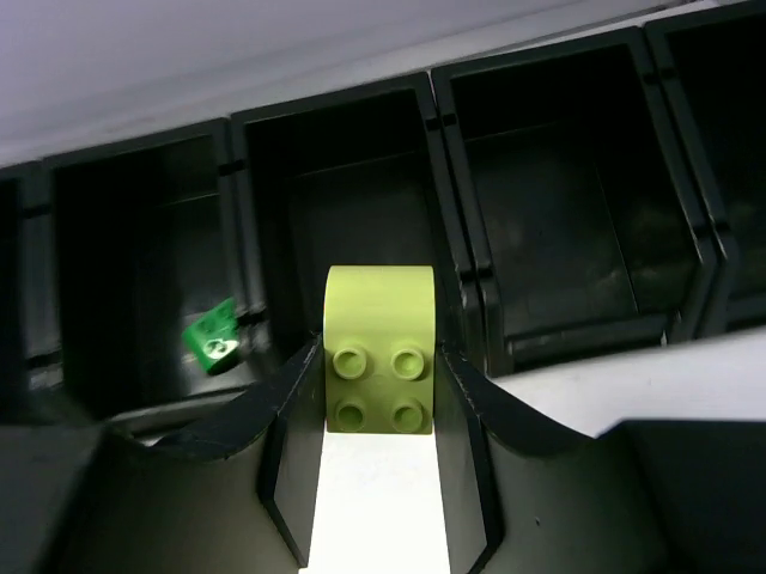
Which would more easily pass through a narrow gap, the black tray located at (x=594, y=257) or the lime green brick located at (x=378, y=307)?
a: the black tray
b: the lime green brick
b
If you resized a life-size image of the black tray located at (x=594, y=257) to match the actual dimensions of the lime green brick located at (x=378, y=307), would you be shrinking it?
a: yes
b: no
a
If the image were cropped to keep only x < width / 2, would the black tray located at (x=594, y=257) be cut out?
a: yes
b: no
a
